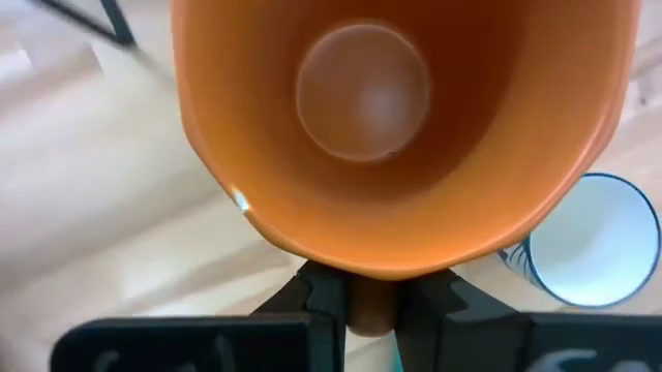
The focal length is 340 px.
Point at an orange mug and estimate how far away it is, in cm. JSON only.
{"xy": [400, 123], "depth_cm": 15.1}
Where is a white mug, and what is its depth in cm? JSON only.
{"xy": [587, 254], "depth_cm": 21.2}
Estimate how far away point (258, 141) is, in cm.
9.7
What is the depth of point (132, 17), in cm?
29.2
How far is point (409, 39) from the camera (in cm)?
14.2
